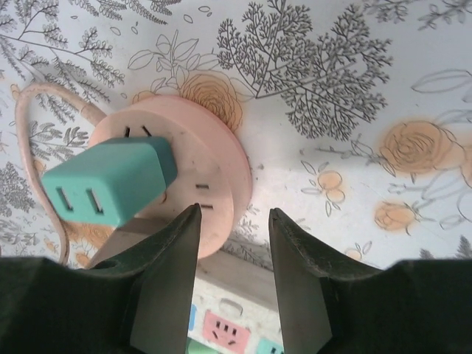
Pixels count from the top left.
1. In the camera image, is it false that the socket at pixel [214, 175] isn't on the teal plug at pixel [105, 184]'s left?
No
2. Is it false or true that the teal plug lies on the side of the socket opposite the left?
False
